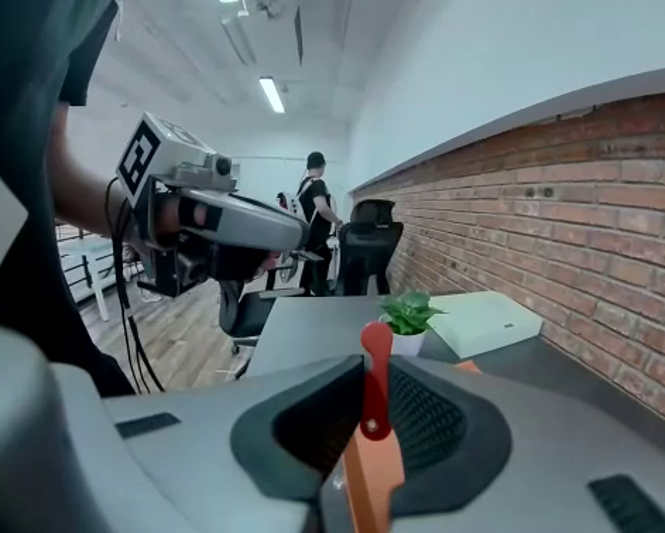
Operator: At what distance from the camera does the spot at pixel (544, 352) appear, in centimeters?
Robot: roughly 39.9 centimeters
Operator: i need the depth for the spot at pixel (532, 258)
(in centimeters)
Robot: roughly 50.5 centimeters
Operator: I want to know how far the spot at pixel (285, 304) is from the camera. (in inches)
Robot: roughly 30.9 inches
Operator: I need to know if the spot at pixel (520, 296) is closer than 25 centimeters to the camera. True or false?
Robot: false
